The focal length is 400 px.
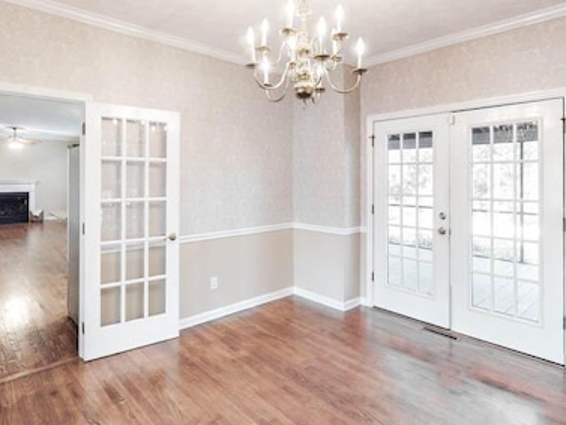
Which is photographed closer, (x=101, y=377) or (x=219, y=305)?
(x=101, y=377)

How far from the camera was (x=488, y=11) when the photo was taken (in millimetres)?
2897

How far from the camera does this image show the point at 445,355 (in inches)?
130

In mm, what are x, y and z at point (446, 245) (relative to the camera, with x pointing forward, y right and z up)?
(3726, 1588, -311)

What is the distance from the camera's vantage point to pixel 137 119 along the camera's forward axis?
3548 mm

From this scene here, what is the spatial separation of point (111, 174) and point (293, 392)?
2299mm

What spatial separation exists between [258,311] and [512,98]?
3265mm

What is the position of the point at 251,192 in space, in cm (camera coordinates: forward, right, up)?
(451, -33, 23)

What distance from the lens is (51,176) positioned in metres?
13.2

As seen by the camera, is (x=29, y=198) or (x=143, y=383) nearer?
(x=143, y=383)

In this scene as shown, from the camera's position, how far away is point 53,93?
3165 millimetres

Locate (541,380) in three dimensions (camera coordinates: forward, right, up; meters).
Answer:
(2.85, 1.89, -1.22)

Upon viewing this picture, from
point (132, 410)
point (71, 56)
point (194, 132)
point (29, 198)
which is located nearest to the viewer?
point (132, 410)

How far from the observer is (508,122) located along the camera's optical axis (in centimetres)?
319

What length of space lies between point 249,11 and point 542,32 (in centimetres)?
237

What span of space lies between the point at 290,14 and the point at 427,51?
2.50m

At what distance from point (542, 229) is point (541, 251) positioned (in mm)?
186

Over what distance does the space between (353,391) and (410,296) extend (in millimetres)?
1555

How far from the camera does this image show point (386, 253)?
14.1 ft

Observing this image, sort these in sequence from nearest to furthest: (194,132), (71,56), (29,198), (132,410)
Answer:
(132,410) < (71,56) < (194,132) < (29,198)

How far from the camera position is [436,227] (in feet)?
12.4

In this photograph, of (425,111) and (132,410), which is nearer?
(132,410)

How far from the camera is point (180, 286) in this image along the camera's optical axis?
13.3ft
